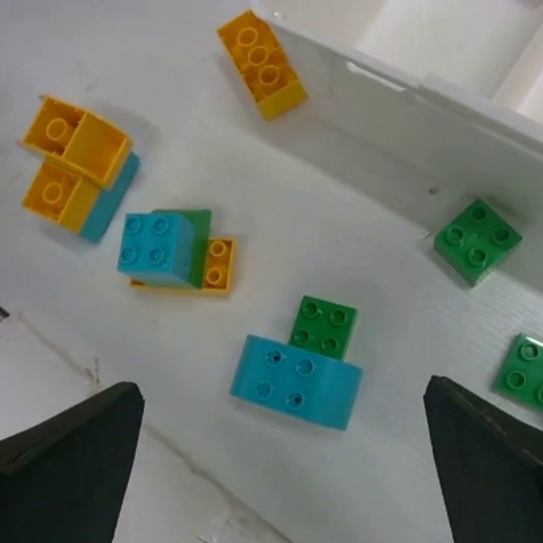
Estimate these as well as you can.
Question: Answer right or left: where is the cyan lego seen at <290, 379> relative to the green brick seen at <479, 238> in the photo?
Answer: left

Question: Down or up: in the picture, where is the yellow lego seen at <75, 139> compared with the green brick seen at <479, 238>?
Answer: up

Question: Would the cyan lego seen at <290, 379> turn out narrow enough for fingers spreading to 1 cm?
Answer: No

Question: Along the camera's axes, how far is it from the yellow lego seen at <75, 139> to the cyan lego seen at <290, 379> in each of left/right, up/down and forward/back? (Unit: centimetres) Count right and up and forward as positive.
Answer: +11.9, -12.8, -3.8

Question: Please say whether the green brick seen at <479, 238> is too wide for gripper fingers that open to 2 cm.
Answer: Yes

Question: Is the yellow lego seen at <75, 139> over 1 cm across?
Answer: Yes

